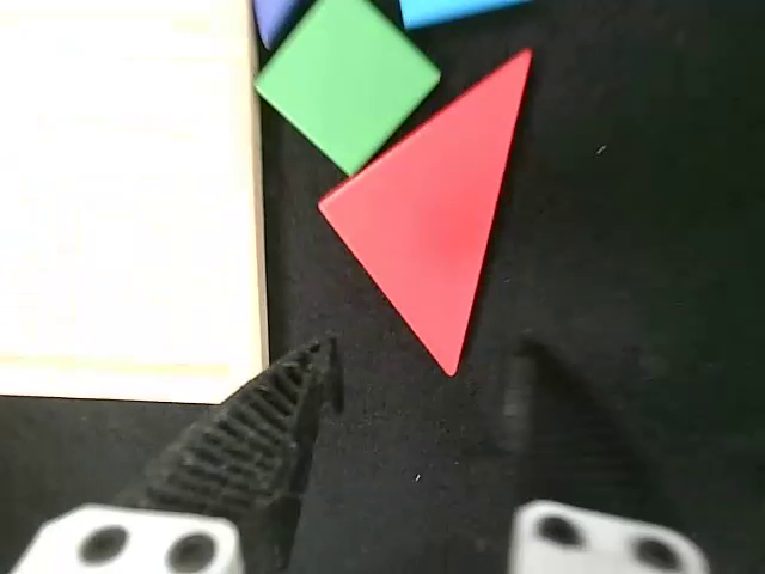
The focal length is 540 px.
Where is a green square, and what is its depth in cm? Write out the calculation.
Location: (348, 78)
Edge pixels: (297, 130), (394, 24)
Span in pixels = √((394 - 297)² + (130 - 24)²) = 144 px
True span ≈ 3.8 cm
Depth = focal length × true span / span in pixels = 540 × 3.8 / 144 = 14.2 cm
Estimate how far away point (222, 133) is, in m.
0.155
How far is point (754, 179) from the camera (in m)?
0.155
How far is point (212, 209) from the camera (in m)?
0.161
